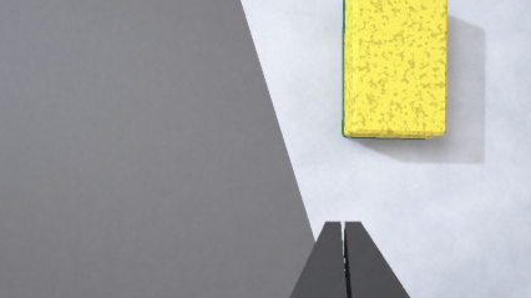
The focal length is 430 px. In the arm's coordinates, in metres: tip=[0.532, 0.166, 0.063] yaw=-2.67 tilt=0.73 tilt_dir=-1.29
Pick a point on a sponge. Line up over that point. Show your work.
Sponge: pixel (394, 60)
Where the gripper would land if lowered straight down: (292, 205)
Gap right in the picture ≈ 0.055 m
Gap up in the picture ≈ 0.082 m
Picture right, in the arm's axes = (cos(yaw), sin(yaw)) = (cos(-2.67), sin(-2.67)) = (-0.891, -0.454)
Picture up, in the arm's axes = (-sin(yaw), cos(yaw)) = (0.454, -0.891)
Move = gap right × picture right + gap up × picture up = 0.055 × (-0.891, -0.454) + 0.082 × (0.454, -0.891) = (-0.012, -0.098) m
New position = tip + move = (0.532, 0.166) + (-0.012, -0.098) = (0.520, 0.068) m
Length of the move = √((-0.012)² + (-0.098)²) = 0.099 m
Lined up to begin with (within 0.02 m)? 0.099 ≥ 0.02, so no
